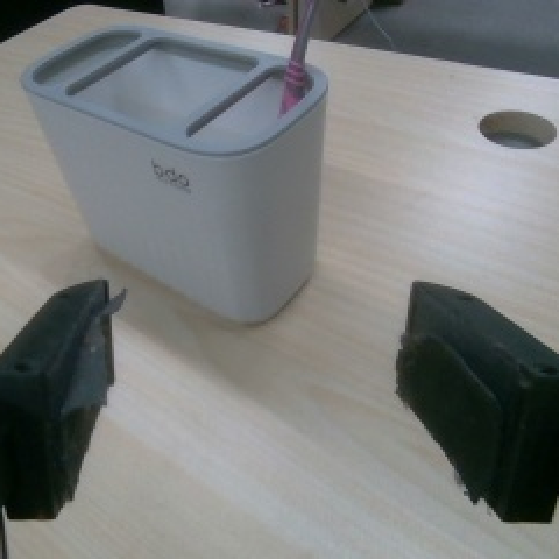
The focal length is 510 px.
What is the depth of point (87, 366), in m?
0.082
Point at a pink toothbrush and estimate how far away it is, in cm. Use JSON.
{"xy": [296, 54], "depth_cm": 21.9}
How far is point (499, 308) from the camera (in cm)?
25.9
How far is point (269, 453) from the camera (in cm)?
22.5
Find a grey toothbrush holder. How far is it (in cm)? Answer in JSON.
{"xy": [185, 164], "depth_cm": 19.9}
